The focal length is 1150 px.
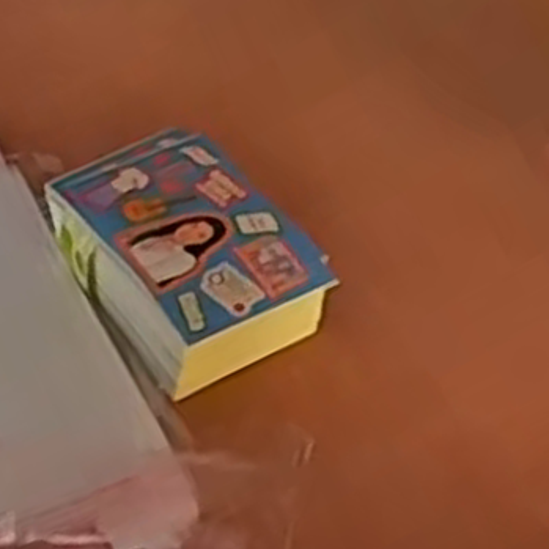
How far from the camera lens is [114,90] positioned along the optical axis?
58.1cm

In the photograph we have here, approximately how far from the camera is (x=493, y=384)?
41.0 cm

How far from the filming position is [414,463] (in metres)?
0.390

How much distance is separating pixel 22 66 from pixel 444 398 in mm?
298

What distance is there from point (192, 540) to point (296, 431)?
0.190 feet

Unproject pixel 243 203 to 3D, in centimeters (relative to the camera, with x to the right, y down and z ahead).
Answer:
(-1.2, -2.7, 42.8)

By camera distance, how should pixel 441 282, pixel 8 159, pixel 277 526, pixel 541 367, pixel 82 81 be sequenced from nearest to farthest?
1. pixel 277 526
2. pixel 541 367
3. pixel 441 282
4. pixel 8 159
5. pixel 82 81

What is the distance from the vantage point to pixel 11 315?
0.429 meters

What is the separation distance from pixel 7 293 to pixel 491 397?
0.185 metres

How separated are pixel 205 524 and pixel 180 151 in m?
0.153

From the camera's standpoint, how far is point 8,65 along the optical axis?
58.2cm

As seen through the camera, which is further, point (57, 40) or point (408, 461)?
point (57, 40)

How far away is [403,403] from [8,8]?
1.121ft

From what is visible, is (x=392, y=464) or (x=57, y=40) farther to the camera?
(x=57, y=40)

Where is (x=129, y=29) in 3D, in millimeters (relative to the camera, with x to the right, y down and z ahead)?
(-78, -132, 608)

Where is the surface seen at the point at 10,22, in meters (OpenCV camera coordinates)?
(-0.143, -0.136, 0.610)

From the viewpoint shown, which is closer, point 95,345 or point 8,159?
point 95,345

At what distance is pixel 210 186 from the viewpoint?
1.422ft

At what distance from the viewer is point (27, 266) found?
1.471 feet

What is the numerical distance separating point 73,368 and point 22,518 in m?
0.068

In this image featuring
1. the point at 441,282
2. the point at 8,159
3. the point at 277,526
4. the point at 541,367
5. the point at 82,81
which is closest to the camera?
the point at 277,526

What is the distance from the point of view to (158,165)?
44.2 cm

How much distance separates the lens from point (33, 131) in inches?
21.88
